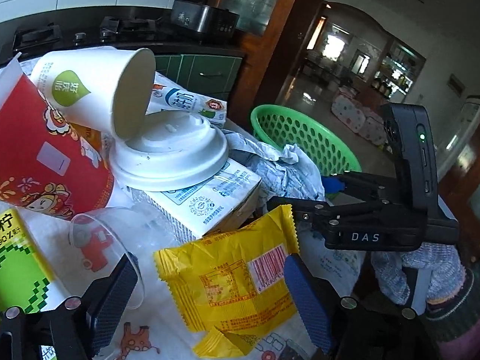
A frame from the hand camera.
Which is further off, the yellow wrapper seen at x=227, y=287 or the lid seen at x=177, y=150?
lid
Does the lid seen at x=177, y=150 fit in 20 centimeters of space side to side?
yes
